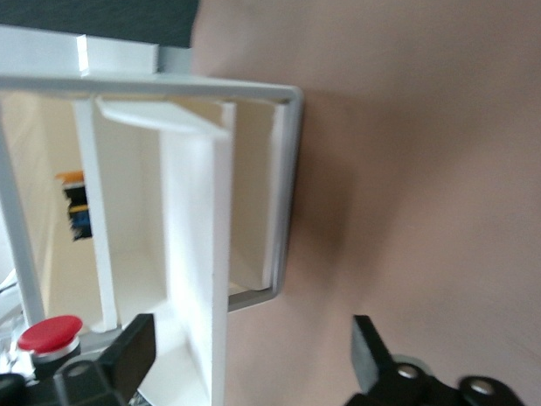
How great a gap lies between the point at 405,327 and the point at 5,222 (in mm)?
353

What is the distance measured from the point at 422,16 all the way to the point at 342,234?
20.4cm

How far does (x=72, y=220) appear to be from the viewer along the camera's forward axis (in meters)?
0.37

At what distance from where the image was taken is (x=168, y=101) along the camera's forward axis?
32.6cm

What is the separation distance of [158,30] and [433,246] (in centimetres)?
67.2

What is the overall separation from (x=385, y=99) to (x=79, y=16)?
2.029ft

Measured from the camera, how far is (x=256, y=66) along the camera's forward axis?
479mm

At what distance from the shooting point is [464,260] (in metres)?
0.24

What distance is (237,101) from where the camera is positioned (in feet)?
1.16

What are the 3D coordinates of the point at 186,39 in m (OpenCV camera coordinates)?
(-0.176, -0.343, 0.713)

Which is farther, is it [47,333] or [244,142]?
[244,142]

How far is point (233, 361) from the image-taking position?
0.69m

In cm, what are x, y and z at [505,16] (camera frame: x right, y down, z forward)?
(14.1, -11.2, 20.1)

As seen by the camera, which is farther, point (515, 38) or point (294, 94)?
point (294, 94)

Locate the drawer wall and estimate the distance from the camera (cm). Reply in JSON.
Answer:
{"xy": [197, 255], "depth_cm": 29.6}

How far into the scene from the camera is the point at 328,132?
0.36 metres

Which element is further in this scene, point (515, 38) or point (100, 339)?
point (100, 339)

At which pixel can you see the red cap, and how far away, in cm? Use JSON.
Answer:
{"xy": [49, 332], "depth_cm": 25.2}

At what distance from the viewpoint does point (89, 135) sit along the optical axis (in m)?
0.29
